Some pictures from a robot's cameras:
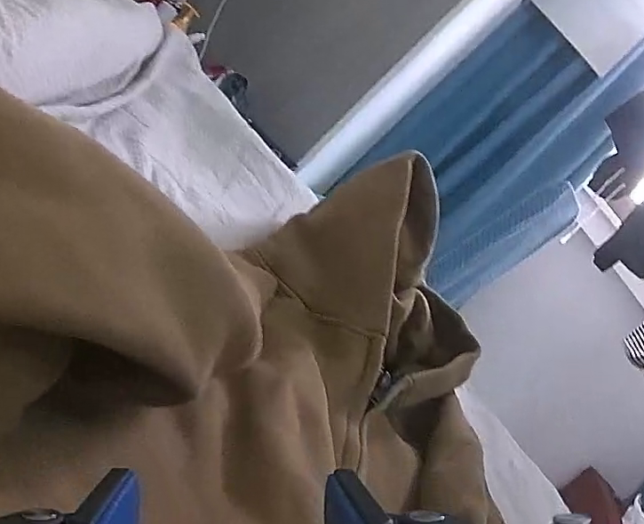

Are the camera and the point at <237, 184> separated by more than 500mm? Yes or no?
yes

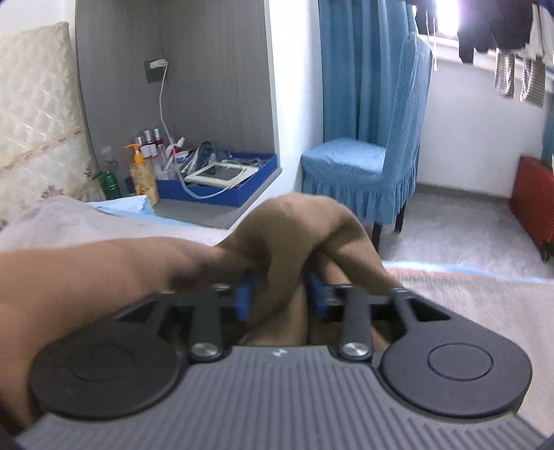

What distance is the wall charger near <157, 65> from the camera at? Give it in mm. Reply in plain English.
Looks like 856mm.

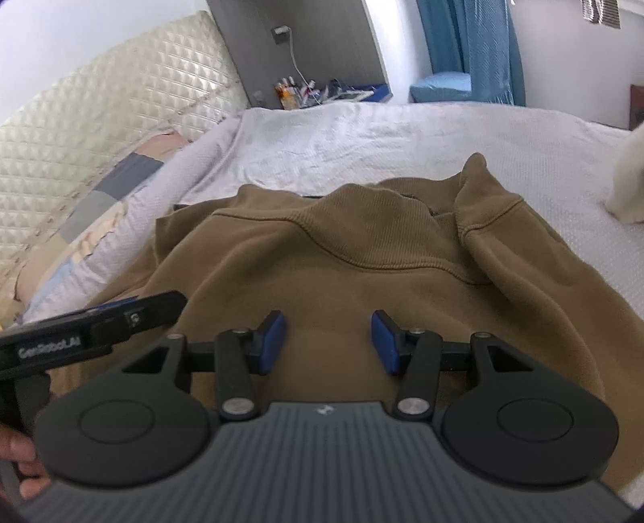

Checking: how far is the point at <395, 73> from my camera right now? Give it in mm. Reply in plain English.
It's roughly 1193mm from the lens.

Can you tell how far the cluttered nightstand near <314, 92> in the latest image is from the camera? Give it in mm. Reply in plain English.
The camera is 1255mm from the cluttered nightstand near <314, 92> in the latest image.

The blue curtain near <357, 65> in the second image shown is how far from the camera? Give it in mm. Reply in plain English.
Estimated at 1366mm.

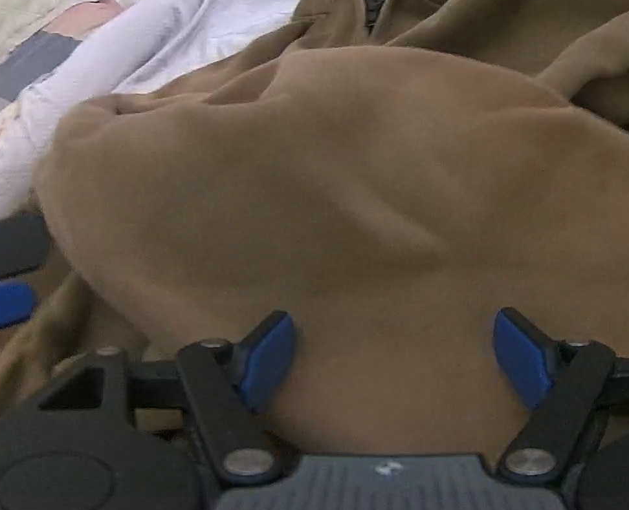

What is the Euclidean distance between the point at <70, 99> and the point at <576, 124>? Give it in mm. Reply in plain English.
About 563mm.

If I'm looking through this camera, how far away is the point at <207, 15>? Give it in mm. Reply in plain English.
Looks like 664mm.

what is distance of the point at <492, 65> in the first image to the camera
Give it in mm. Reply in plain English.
It's roughly 2275mm from the lens.

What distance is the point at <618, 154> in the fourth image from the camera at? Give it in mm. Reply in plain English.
That's 131mm.

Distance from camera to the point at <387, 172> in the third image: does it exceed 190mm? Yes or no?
yes

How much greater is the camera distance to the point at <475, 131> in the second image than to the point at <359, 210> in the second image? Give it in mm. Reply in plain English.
259mm, approximately.

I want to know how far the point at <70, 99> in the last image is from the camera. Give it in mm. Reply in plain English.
518mm, roughly.

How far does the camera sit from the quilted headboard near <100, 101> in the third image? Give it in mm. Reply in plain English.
The quilted headboard near <100, 101> in the third image sits about 652mm away.

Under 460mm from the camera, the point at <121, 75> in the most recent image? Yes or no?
no

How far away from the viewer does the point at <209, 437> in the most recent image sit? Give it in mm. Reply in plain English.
The point at <209, 437> in the most recent image sits about 69mm away.

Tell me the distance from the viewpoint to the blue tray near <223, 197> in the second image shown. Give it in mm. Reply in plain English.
Maybe 728mm.

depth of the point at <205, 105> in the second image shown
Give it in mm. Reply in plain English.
Roughly 944mm.

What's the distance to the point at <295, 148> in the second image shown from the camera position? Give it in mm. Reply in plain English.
Depth: 1134mm.

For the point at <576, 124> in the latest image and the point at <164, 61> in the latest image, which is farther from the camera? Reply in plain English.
The farther one is the point at <164, 61> in the latest image.

